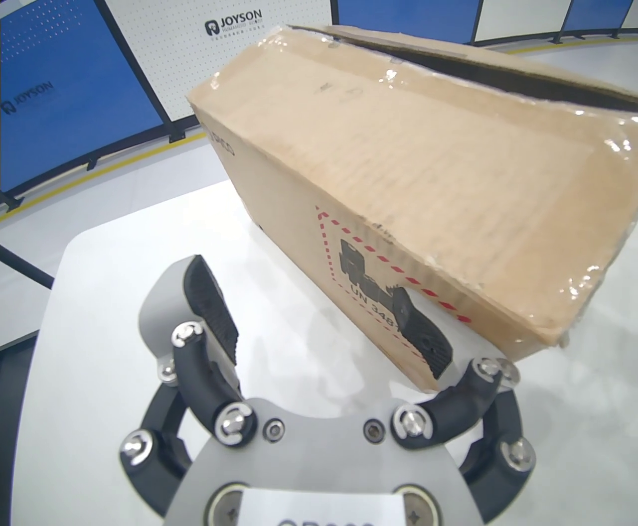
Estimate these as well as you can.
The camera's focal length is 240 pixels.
Which has the larger depth value, point (483, 214) or point (114, 23)? point (114, 23)
I need to know if the box at (423, 164) is closer than 0.06 m to the camera. Answer yes or no. no
From where the camera sits, does point (239, 89) lie nearer than point (70, 108)? Answer yes or no. yes
Of point (95, 79) and point (362, 19), which lies nearer to the camera? point (95, 79)
